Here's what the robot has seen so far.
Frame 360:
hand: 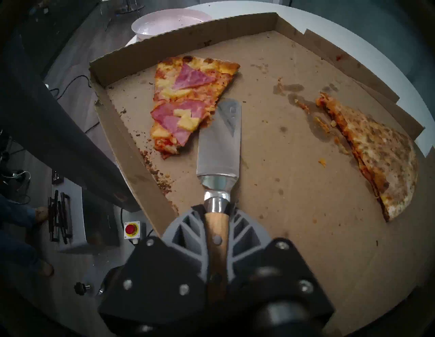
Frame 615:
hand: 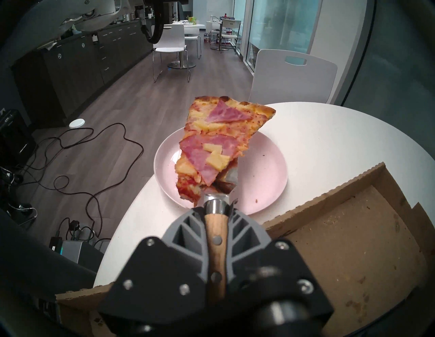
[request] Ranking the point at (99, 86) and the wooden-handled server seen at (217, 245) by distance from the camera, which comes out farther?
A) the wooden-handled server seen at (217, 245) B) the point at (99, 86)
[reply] B)
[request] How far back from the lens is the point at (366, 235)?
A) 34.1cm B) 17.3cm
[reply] B)
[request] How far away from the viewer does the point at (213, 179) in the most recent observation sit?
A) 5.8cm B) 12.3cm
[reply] B)
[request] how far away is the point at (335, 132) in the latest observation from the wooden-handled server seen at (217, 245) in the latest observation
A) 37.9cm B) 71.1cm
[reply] A)
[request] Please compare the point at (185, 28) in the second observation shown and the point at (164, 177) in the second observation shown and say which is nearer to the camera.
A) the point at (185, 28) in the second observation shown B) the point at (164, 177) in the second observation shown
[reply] B)
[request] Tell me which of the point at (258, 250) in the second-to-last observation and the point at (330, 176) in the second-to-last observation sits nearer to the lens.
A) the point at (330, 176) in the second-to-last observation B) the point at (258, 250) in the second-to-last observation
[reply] B)
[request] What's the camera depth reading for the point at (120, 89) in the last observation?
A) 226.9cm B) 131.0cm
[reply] A)
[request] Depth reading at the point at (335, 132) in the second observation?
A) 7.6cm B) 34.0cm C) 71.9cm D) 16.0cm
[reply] B)
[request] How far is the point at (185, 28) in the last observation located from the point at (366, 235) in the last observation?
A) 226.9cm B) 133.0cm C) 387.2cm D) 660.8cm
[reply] C)
